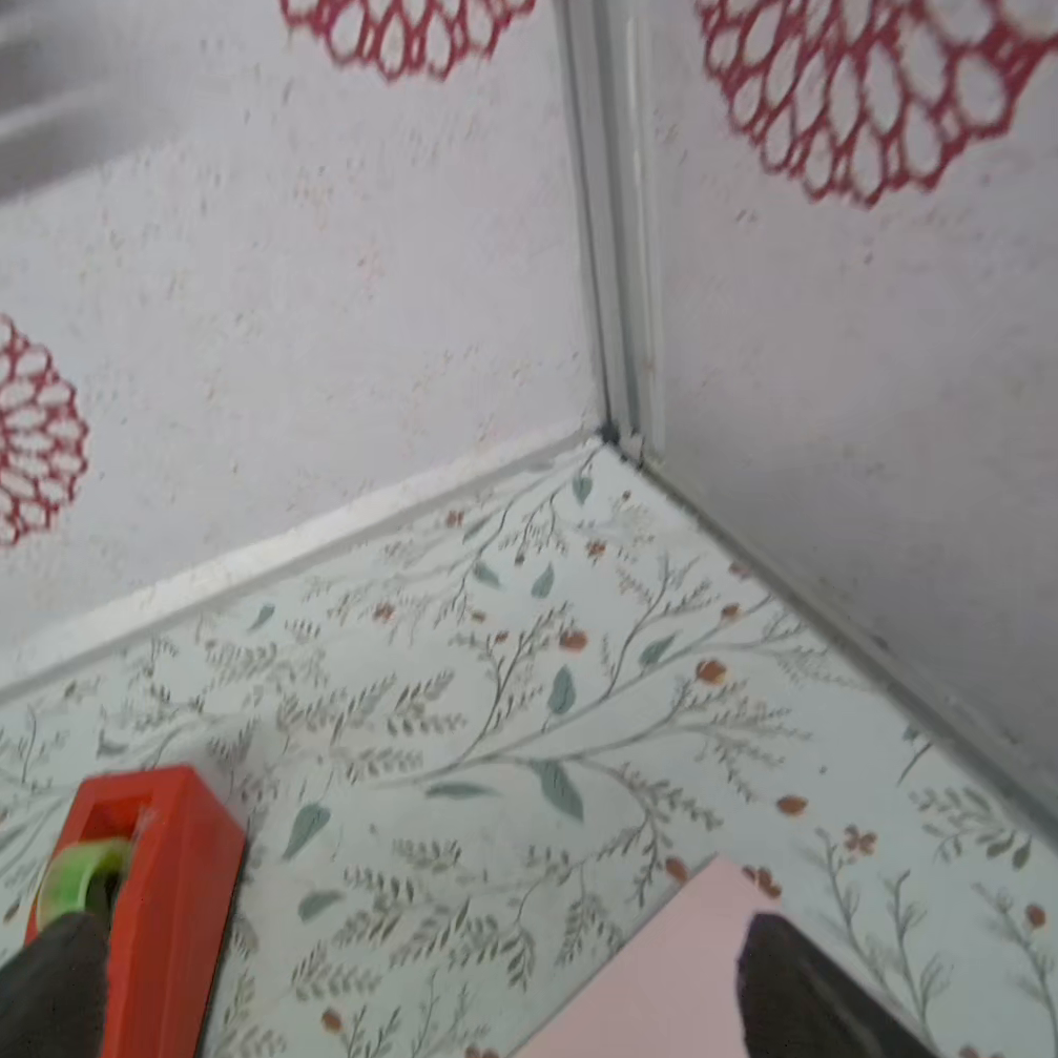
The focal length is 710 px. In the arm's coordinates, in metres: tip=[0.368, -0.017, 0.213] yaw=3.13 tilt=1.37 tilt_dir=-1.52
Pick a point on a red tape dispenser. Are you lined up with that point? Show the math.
Red tape dispenser: at (166, 922)
Spot straight below the gripper: below the picture
Offset right in the picture ≈ -0.155 m
Offset up in the picture ≈ 0.095 m
Picture right, in the arm's axes = (cos(yaw), sin(yaw)) = (cos(3.13), sin(3.13)) = (-1.000, 0.012)
Picture up, in the arm's axes = (-sin(yaw), cos(yaw)) = (-0.012, -1.000)
Move = offset right * picture right + offset up * picture up = -0.155 * (-1.000, 0.012) + 0.095 * (-0.012, -1.000) = (0.154, -0.097) m
New position = tip + move = (0.368, -0.017) + (0.154, -0.097) = (0.522, -0.114) m
Distance to move = sqrt(0.154^2 + (-0.097)^2) = 0.182 m
Lined up (within 0.02 m)? 0.182 >= 0.02, so no
